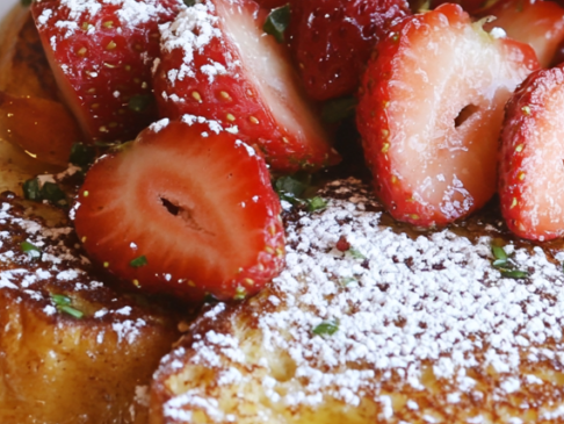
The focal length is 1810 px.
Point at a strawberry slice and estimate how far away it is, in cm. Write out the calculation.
Position in the image: (438, 114)
Opposite edges: (413, 223), (456, 5)
Apparent size = √((456 − 413)² + (223 − 5)²) = 222 px
True size ≈ 3.9 cm
Depth = focal length × true size / apparent size = 1810 × 3.9 / 222 = 31.8 cm
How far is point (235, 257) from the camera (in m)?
0.298
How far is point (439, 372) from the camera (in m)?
0.295
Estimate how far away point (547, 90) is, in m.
0.314
